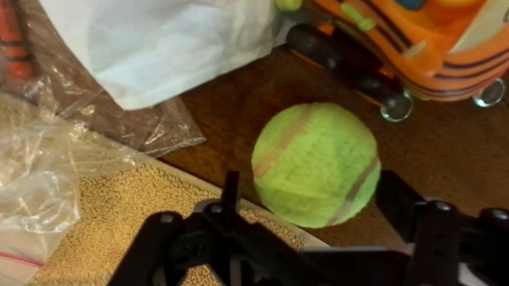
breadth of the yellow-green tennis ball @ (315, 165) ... 6.4 cm
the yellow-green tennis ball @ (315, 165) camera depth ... 13.7 cm
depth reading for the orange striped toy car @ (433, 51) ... 10.9 cm
